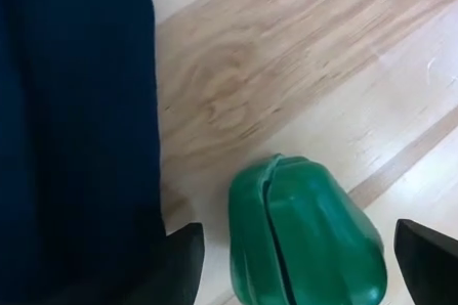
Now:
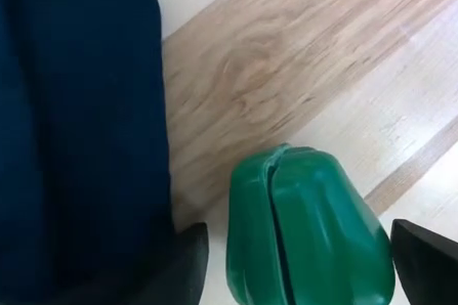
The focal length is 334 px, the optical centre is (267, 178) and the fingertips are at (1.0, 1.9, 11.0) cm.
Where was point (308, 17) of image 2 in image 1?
[280, 30]
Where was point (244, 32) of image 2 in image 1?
[216, 39]
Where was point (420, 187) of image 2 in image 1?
[384, 201]
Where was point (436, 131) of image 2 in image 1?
[402, 147]
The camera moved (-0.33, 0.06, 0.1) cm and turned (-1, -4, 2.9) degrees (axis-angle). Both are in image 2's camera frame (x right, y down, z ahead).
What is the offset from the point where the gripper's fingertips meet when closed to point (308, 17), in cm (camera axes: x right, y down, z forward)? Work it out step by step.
Same point in image 1: (280, 30)
Lens distortion: small
Without the rotation = (280, 30) rotated by (1, 4, -2.9) degrees = (296, 21)
Parallax in x = 296 - 308 = -12 px
Pixels from centre = 296 - 267 = 29 px
Depth = (focal length × move right - pixels from centre × move ahead) / parallax = (334 × (-0.33) - 29 × 0.1) / (-12) = (-110.22 - 2.9) / (-12) = -113.12 / (-12) = 9.4 cm
Right of the camera = (x - centre x) × depth / focal length = (308 - 267) × 9.4 / 334 = 1.2 cm
Down from the camera = (y - centre y) × depth / focal length = (17 - 178) × 9.4 / 334 = -4.5 cm
Offset = (right, down, depth) - fingertips = (1.2, -4.5, 9.4) - (1.0, 1.9, 11.0) = (0.2, -6.4, -1.6) cm
Between the fingers? no
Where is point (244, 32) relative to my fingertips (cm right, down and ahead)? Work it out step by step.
Same point in image 1: (216, 39)
Lens distortion: small
Without the rotation = (216, 39) rotated by (1, 4, -2.9) degrees = (232, 36)
Parallax in x = 232 - 244 = -12 px
Pixels from centre = 232 - 267 = -35 px
Depth = (focal length × move right - pixels from centre × move ahead) / parallax = (334 × (-0.33) - (-35) × 0.1) / (-12) = (-110.22 - (-3.5)) / (-12) = -106.72 / (-12) = 8.9 cm
Right of the camera = (x - centre x) × depth / focal length = (244 - 267) × 8.9 / 334 = -0.6 cm
Down from the camera = (y - centre y) × depth / focal length = (32 - 178) × 8.9 / 334 = -3.9 cm
Offset = (right, down, depth) - fingertips = (-0.6, -3.9, 8.9) - (1.0, 1.9, 11.0) = (-1.6, -5.8, -2.1) cm
Between the fingers? no
